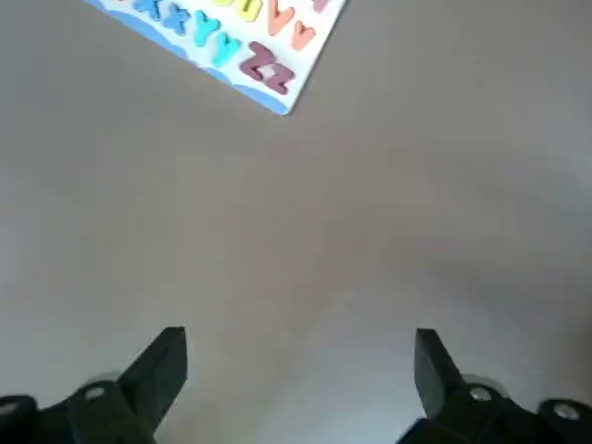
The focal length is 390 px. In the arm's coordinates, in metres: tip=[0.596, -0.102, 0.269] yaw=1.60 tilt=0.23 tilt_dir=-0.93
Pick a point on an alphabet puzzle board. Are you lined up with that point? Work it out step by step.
Alphabet puzzle board: at (211, 11)
Going straight down, the gripper lands at: (367, 192)
Error right in the picture ~ -0.159 m
Error up in the picture ~ 0.182 m
Picture right, in the arm's axes = (cos(yaw), sin(yaw)) = (cos(1.60), sin(1.60)) = (-0.029, 1.000)
Picture up, in the arm's axes = (-sin(yaw), cos(yaw)) = (-1.000, -0.029)
Move = error right * picture right + error up * picture up = -0.159 * (-0.029, 1.000) + 0.182 * (-1.000, -0.029) = (-0.177, -0.164) m
Goal = tip + move = (0.596, -0.102) + (-0.177, -0.164) = (0.419, -0.266) m
Distance to move = sqrt((-0.177)**2 + (-0.164)**2) = 0.241 m
Lined up (within 0.02 m)? 0.241 >= 0.02, so no
